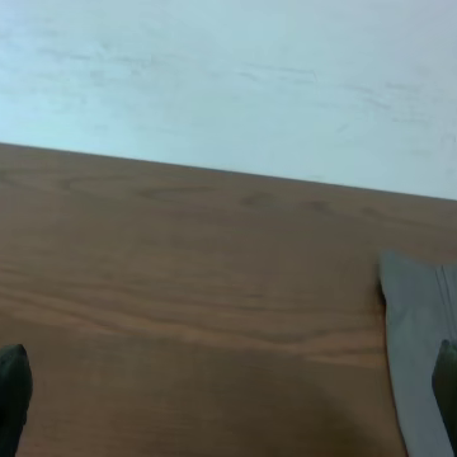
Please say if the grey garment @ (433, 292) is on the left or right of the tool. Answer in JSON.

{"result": "right"}

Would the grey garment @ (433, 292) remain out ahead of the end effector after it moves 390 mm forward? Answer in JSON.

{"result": false}

